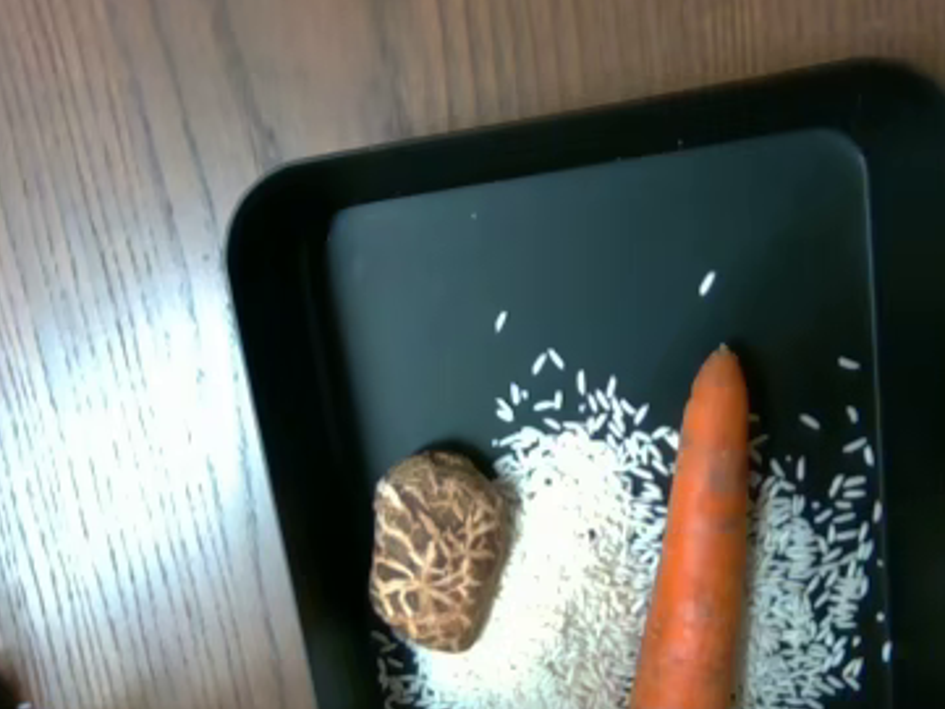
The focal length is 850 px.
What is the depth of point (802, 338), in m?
0.246
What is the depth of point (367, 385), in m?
0.268
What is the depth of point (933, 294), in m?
0.217
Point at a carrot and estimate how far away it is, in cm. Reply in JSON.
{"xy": [684, 668], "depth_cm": 24.9}
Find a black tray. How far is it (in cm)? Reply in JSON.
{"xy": [784, 181], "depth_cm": 23.7}
